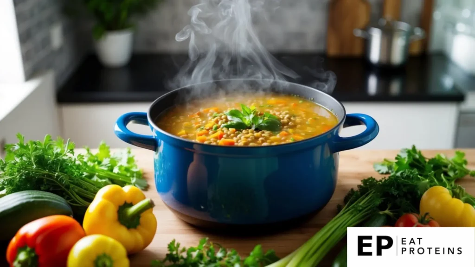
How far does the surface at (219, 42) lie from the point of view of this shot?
roughly 319.8 cm
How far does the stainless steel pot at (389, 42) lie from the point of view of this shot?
roughly 284.8 cm
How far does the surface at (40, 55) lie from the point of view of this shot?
roughly 259.4 cm
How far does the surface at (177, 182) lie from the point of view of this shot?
roughly 149.7 cm
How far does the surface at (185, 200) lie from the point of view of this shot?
roughly 150.5 cm
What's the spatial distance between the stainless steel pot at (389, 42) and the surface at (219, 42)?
roughly 70.3 cm
